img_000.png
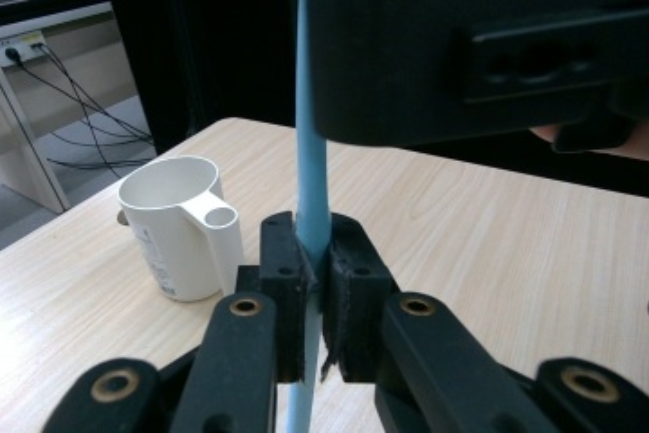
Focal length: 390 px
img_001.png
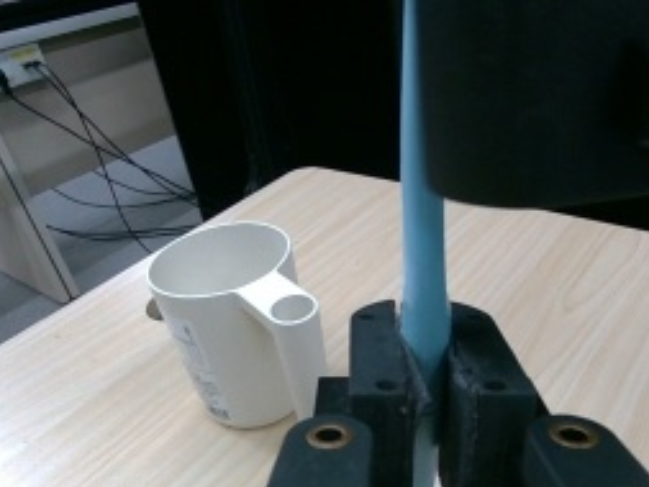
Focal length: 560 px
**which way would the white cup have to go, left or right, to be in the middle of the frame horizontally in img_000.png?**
Right.

